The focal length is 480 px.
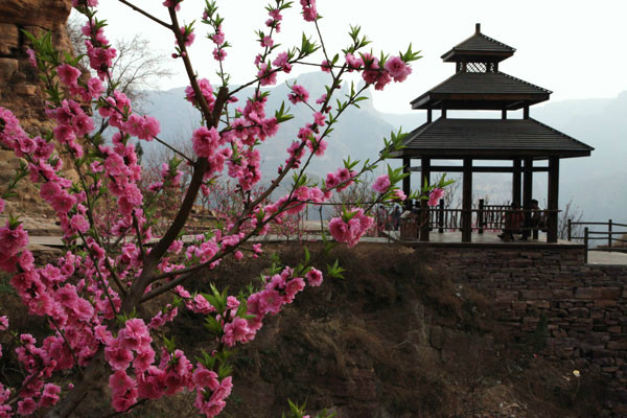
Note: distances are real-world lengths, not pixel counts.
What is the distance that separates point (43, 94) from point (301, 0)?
47.2 ft

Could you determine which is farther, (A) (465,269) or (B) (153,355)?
(A) (465,269)

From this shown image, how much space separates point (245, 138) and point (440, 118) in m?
11.3

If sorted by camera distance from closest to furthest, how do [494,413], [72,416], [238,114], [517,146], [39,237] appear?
[238,114], [72,416], [494,413], [39,237], [517,146]

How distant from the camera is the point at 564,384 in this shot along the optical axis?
1088 cm

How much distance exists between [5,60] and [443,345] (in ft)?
49.5

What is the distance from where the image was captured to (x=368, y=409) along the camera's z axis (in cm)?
820

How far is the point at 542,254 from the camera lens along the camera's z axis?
12531 mm

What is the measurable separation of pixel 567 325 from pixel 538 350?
1323mm

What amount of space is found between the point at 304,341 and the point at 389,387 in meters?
1.74

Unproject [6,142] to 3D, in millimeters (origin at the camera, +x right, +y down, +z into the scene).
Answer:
(-1754, -379, 2730)

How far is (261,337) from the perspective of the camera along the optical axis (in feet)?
28.3

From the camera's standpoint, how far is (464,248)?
40.3 ft

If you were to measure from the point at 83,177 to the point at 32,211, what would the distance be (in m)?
12.2

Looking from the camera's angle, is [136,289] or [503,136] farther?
[503,136]

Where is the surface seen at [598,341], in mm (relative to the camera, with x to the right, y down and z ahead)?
(7212, 3348, 12094)

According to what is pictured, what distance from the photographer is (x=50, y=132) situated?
297 centimetres

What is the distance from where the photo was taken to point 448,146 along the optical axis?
41.2 feet

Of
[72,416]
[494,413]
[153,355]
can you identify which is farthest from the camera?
[494,413]

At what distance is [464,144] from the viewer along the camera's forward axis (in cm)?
1268

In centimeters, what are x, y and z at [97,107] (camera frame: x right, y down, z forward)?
(-123, -58, 273)

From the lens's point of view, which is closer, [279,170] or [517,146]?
[279,170]

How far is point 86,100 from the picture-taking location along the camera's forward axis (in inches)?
118
